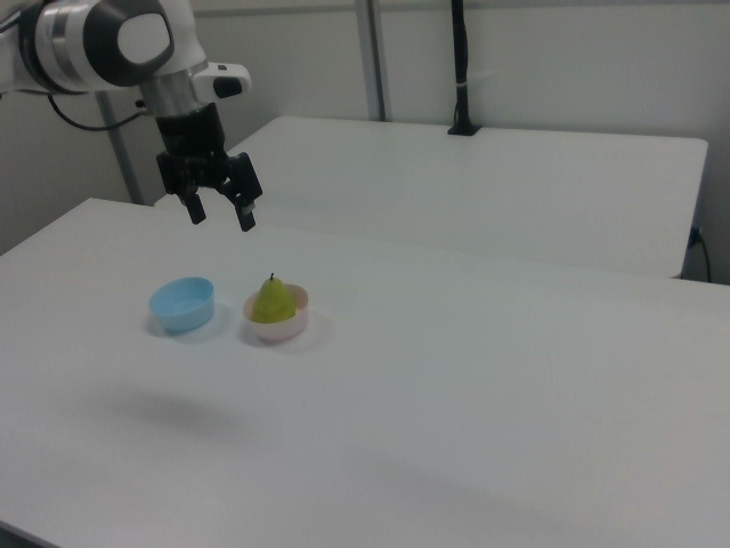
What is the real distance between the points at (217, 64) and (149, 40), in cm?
13.2
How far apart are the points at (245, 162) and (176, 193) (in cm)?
14.0
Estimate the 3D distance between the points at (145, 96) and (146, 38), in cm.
10.5
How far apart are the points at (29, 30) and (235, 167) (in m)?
0.261
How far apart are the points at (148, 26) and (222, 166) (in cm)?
19.5
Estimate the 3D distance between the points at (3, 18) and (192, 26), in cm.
19.8
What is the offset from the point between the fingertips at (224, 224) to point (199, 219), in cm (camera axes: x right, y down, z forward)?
-3.9, -0.8, 1.9
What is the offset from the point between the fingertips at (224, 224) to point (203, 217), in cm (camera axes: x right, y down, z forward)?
-3.4, -1.1, 2.5
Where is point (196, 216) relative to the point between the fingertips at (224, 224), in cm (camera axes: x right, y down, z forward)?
-4.1, -1.2, 1.4
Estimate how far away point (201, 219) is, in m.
0.965
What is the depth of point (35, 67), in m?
0.735
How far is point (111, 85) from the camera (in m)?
0.724
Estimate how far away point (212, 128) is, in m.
0.852
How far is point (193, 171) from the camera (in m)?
0.894
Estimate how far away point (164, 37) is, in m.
0.748
